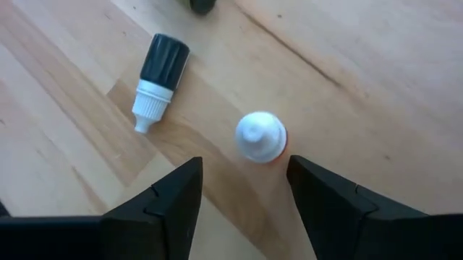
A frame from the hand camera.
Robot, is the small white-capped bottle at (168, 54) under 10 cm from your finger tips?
Yes.
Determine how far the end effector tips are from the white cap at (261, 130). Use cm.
2.7 cm.
